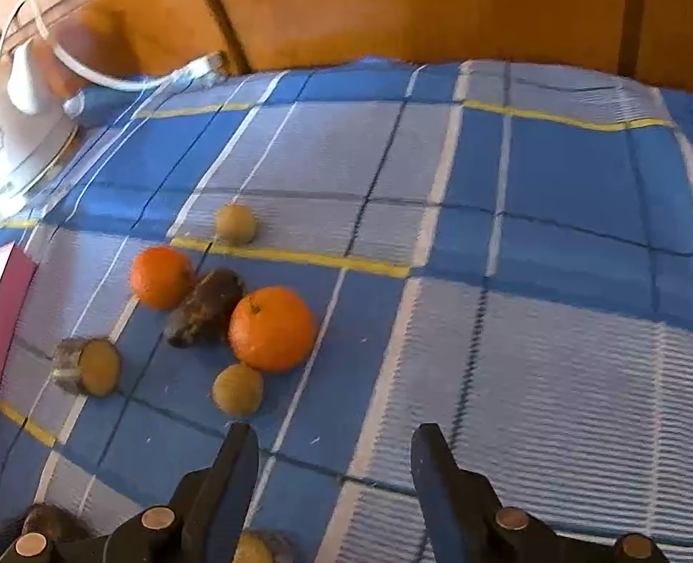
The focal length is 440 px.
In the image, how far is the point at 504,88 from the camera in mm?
306

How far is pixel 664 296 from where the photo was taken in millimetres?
187

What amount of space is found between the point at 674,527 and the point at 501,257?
16.1cm

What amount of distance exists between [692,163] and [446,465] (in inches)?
10.18

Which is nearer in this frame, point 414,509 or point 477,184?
point 414,509

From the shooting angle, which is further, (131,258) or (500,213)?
(131,258)

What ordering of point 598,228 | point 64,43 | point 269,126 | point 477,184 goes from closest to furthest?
point 598,228 → point 477,184 → point 269,126 → point 64,43

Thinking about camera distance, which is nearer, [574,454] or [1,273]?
[574,454]

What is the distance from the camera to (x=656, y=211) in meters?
0.22

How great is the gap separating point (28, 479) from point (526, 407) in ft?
0.93

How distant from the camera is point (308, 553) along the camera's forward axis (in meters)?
0.16

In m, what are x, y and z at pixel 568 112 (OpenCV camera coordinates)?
(0.165, -0.128, 0.280)

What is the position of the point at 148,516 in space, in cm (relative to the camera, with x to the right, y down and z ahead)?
(-3.8, 4.5, 7.0)

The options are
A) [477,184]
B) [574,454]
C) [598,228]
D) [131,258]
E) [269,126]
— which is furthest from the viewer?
[269,126]

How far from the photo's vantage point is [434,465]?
9.8cm

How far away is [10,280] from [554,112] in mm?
438

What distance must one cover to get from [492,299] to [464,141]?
0.409ft

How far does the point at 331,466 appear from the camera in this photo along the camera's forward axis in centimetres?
18.0

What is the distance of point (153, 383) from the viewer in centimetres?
22.3

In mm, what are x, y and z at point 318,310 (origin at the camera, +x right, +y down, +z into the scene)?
(-15, 15, 229)

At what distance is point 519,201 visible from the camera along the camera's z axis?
24.1cm

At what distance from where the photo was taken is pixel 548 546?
0.215 ft

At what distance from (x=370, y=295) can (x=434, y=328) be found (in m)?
0.04
